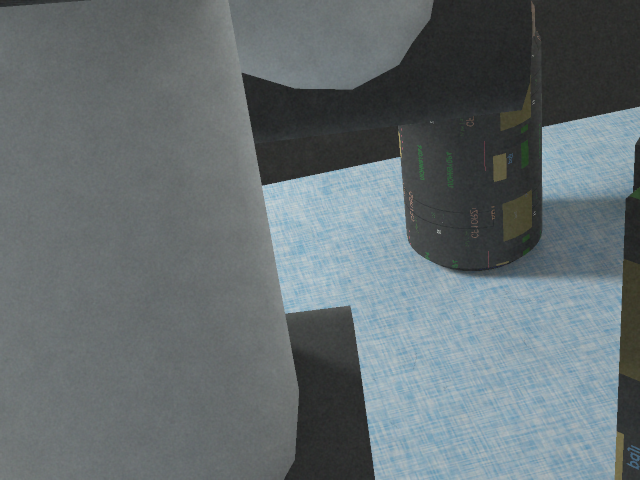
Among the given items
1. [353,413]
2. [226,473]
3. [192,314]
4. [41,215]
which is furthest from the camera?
[353,413]

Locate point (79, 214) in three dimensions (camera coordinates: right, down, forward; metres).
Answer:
(-0.036, -0.004, 0.181)

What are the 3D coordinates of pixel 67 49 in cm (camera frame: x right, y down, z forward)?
(-3.3, -2.5, 16.0)

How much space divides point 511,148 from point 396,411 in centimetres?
15.3

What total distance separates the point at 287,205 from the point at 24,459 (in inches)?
20.84

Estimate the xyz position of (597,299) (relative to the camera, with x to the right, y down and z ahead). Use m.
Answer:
(0.148, 0.032, 0.648)

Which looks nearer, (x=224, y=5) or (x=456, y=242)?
(x=224, y=5)

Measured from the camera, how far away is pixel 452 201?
0.65 meters

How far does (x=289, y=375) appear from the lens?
280mm

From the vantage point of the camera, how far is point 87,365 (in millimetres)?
209

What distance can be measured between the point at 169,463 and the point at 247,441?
0.02 meters

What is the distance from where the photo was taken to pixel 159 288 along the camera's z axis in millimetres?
204

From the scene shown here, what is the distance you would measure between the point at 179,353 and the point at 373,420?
378mm

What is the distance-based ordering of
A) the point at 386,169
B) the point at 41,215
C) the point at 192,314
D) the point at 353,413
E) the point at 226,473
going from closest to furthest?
the point at 41,215 → the point at 192,314 → the point at 226,473 → the point at 353,413 → the point at 386,169

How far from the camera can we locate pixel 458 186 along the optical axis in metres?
0.65

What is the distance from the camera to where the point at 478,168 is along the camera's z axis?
25.07 inches

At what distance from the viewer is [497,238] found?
66.3 cm

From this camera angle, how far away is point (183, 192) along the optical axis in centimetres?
19.5

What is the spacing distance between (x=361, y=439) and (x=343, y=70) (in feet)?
0.39

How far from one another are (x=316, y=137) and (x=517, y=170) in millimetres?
455

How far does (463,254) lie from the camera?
669mm

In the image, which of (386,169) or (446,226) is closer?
(446,226)
